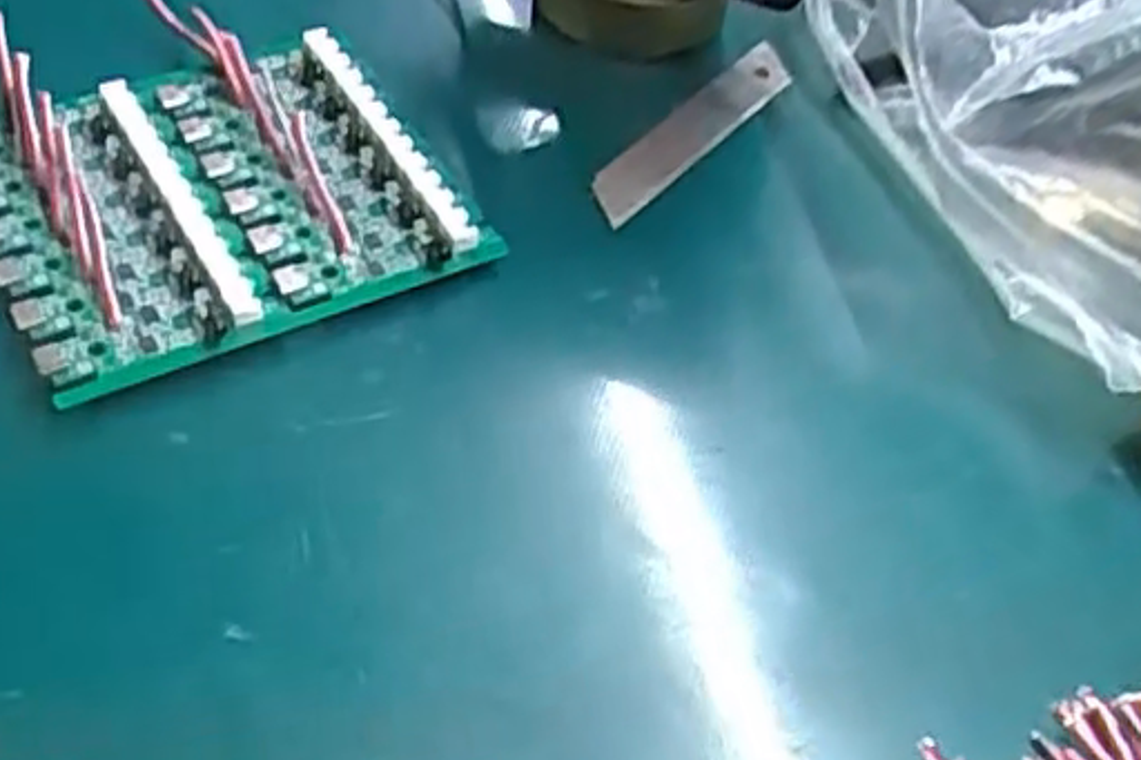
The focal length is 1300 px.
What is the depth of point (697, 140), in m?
0.395
